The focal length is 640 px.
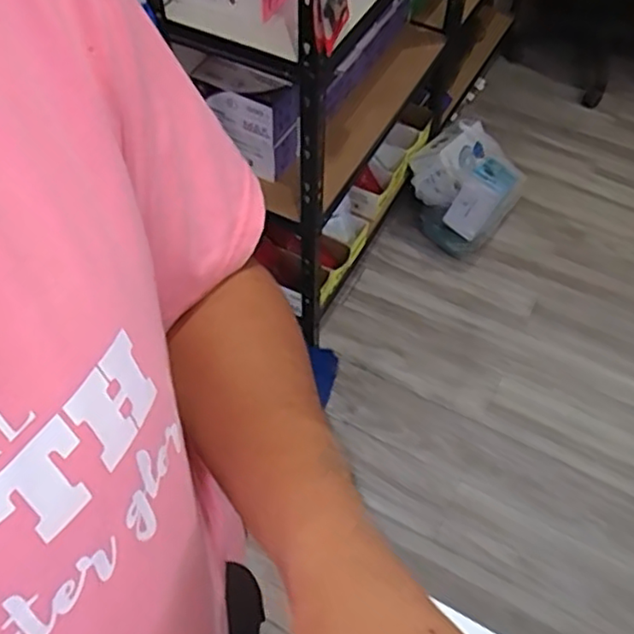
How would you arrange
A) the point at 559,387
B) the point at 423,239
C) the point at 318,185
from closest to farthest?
the point at 318,185
the point at 559,387
the point at 423,239

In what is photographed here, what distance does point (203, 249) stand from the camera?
0.342m

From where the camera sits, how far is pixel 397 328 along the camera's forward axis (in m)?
1.673

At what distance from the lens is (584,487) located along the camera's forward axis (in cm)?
143.1

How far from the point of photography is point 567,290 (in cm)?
175.1

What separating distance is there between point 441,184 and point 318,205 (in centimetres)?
62.9

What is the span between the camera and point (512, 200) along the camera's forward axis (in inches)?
73.75

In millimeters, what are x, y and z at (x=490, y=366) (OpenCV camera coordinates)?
(436, 123, 1612)

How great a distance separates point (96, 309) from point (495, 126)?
2.067 meters

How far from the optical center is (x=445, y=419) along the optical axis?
60.20 inches

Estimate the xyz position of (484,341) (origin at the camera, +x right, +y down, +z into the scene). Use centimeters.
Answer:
(43.2, 6.3, 165.5)

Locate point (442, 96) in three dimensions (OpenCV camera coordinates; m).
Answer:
(0.355, -0.624, 1.824)

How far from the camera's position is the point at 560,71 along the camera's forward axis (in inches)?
85.99

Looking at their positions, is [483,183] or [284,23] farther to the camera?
[483,183]

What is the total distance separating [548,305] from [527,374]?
0.236m

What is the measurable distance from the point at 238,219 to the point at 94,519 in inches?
7.57

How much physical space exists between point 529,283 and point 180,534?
1.633m

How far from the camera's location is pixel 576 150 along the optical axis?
201.6 centimetres

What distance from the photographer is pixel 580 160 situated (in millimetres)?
2002

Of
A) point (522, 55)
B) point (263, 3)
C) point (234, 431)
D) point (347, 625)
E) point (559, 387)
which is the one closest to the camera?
point (347, 625)

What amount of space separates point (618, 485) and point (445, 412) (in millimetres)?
406

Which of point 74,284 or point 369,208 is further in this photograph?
point 369,208

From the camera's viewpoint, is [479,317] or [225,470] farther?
[479,317]
